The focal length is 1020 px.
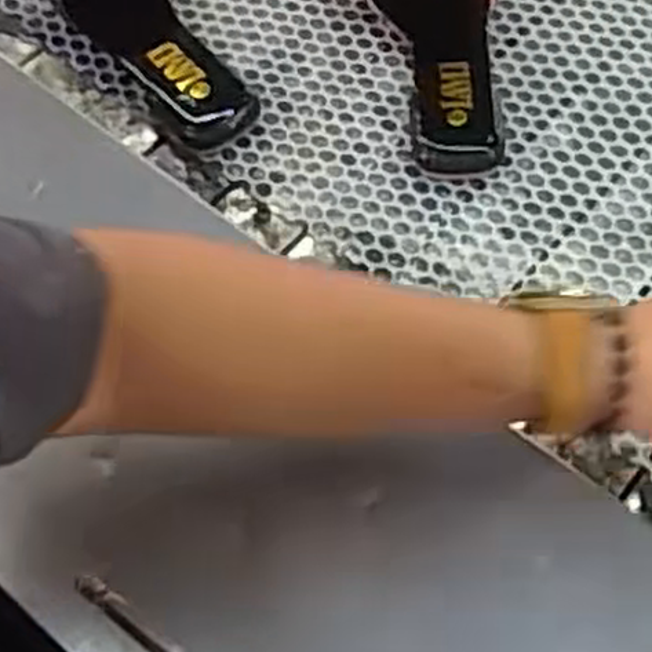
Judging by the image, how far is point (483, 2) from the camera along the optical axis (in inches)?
29.42

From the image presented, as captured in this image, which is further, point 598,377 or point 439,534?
point 439,534

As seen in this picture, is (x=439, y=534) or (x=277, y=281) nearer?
(x=277, y=281)

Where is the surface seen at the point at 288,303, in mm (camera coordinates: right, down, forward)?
(-17, -10, 476)

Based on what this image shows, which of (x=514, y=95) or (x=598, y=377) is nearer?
(x=598, y=377)

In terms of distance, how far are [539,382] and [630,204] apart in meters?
0.26

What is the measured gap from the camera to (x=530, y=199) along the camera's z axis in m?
0.68

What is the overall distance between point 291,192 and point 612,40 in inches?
10.60

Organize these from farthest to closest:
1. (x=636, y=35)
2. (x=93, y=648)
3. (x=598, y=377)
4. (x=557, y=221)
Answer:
1. (x=636, y=35)
2. (x=557, y=221)
3. (x=93, y=648)
4. (x=598, y=377)

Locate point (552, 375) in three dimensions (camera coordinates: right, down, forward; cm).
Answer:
(10.2, 2.2, 45.9)

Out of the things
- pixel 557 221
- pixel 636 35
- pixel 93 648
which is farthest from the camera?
pixel 636 35

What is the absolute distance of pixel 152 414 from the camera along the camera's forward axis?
49.5cm

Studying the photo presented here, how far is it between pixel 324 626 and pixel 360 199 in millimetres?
288

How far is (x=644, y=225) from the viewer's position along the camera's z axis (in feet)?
2.19

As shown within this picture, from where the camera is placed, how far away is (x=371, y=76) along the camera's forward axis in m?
0.74

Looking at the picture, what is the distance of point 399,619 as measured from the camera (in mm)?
530

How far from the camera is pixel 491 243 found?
0.67 metres

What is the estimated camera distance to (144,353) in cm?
48.5

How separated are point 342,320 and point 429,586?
157 millimetres

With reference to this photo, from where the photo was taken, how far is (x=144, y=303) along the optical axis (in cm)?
47.8

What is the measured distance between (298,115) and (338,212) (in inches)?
3.66

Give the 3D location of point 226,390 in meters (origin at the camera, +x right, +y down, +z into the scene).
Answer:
(-0.047, 0.031, 0.490)

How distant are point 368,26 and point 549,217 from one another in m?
0.21
